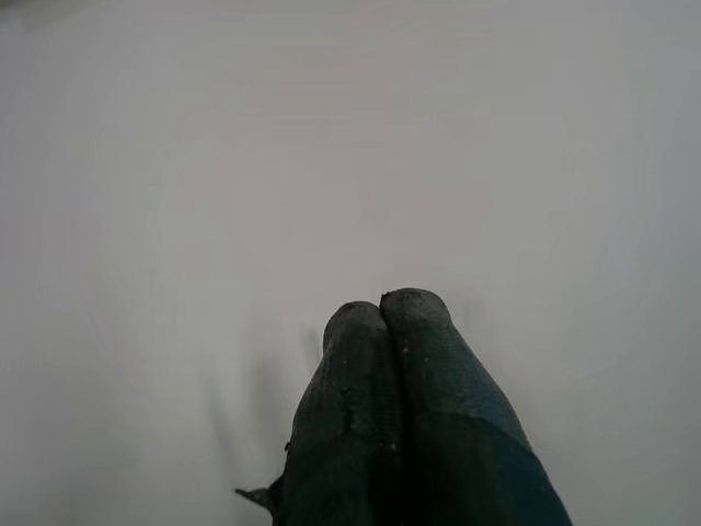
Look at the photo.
In camera coordinates, the point at [414, 396] has a depth of 0.065 m.
From the viewpoint of this photo, the point at [452, 377] is 0.065 m away.
A string stretched from the point at [414, 396] to the point at [347, 388] would measure 0.010 m.
The segment joining the point at [343, 391] and the point at [379, 349] has a length of 0.011 m.
